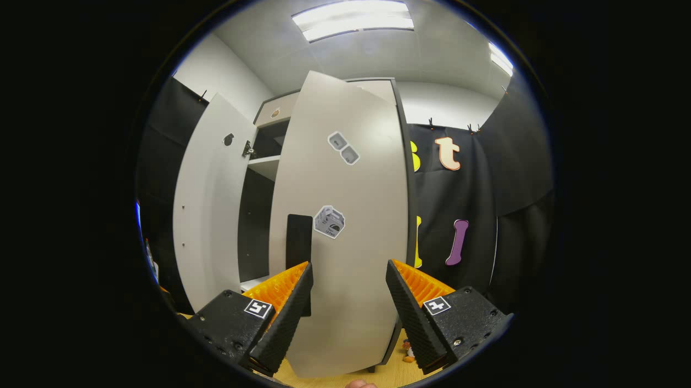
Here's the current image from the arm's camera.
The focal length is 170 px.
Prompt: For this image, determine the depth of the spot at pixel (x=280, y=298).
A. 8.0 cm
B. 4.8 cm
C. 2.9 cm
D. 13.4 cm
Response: A.

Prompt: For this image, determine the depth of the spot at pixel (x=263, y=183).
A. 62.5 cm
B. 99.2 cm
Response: A.

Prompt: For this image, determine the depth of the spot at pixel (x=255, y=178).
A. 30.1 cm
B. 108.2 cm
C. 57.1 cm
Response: C.

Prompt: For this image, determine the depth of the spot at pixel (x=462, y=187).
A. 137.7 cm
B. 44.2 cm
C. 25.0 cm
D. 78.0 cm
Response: D.

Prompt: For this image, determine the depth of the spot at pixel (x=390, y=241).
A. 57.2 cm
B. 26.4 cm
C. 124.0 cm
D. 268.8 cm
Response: B.

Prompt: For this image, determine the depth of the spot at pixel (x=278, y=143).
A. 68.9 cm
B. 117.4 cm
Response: A.

